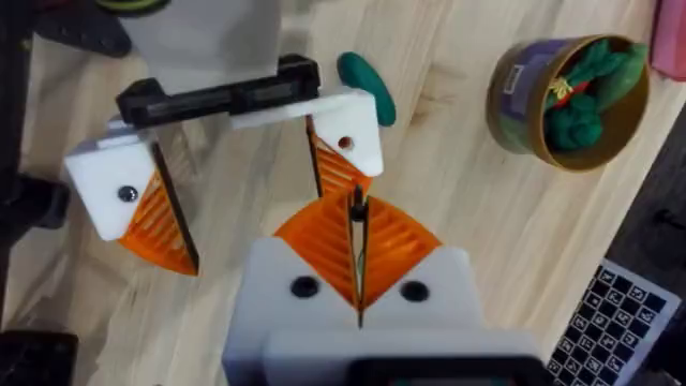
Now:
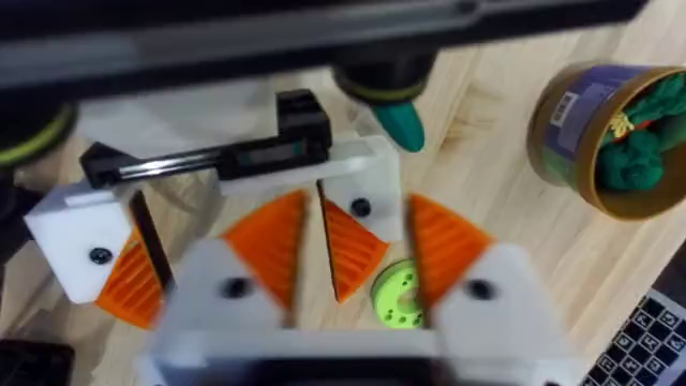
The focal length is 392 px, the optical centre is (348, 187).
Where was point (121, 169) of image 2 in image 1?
[149, 108]
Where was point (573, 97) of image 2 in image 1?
[520, 68]
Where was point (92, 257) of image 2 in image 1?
[120, 195]
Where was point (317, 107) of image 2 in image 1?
[307, 59]
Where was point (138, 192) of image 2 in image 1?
[156, 142]
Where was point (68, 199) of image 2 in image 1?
[99, 143]
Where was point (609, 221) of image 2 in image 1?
[566, 185]
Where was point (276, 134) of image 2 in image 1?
[275, 74]
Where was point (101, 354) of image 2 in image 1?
[103, 340]
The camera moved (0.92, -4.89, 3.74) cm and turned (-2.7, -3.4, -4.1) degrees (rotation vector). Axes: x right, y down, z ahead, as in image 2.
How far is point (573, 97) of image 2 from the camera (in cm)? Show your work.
In image 1: (520, 68)
Lens distortion: small
Corrected for the turn = (520, 68) rotated by (2.7, 3.4, 4.1) degrees = (561, 58)
Disparity in y = 58 - 97 = -39 px
Pixels from centre = 58 - 187 = -129 px
Depth = (focal length · move down - pixels from centre · move ahead) / disparity = (392 · (-4.89) - (-129) · 3.74) / (-39) = (-1916.88 - (-482.46)) / (-39) = -1434.42 / (-39) = 36.8 cm
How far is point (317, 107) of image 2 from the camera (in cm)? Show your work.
In image 1: (307, 59)
Lens distortion: small
Corrected for the turn = (307, 59) rotated by (2.7, 3.4, 4.1) degrees = (340, 37)
Disparity in y = 37 - 107 = -70 px
Pixels from centre = 37 - 187 = -150 px
Depth = (focal length · move down - pixels from centre · move ahead) / disparity = (392 · (-4.89) - (-150) · 3.74) / (-70) = (-1916.88 - (-561)) / (-70) = -1355.88 / (-70) = 19.4 cm
